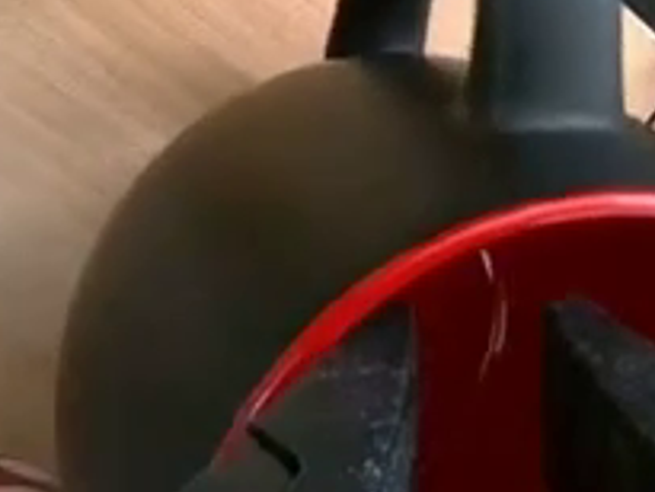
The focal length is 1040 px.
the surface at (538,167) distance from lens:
103 mm
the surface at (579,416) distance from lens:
88 mm
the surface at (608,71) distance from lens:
113 mm
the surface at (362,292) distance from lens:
96 mm
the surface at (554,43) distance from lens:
111 mm
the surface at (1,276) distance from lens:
195 mm
